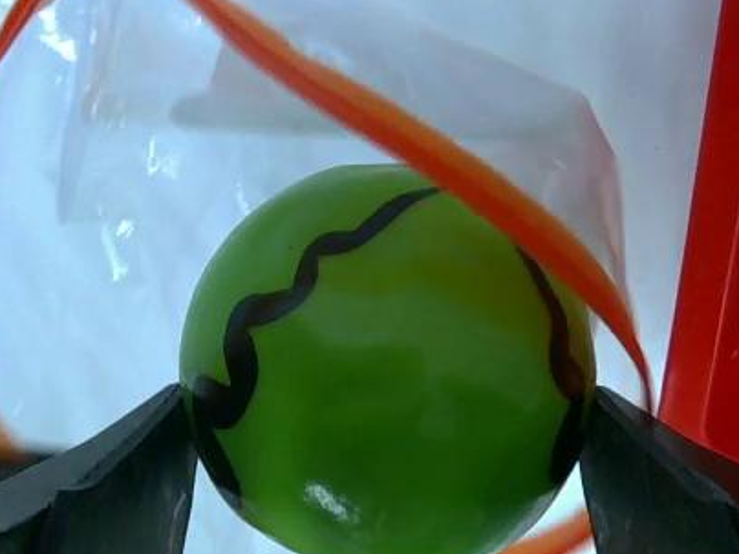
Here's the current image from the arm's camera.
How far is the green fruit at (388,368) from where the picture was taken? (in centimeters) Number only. 11.4
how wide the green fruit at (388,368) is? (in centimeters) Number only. 7.5
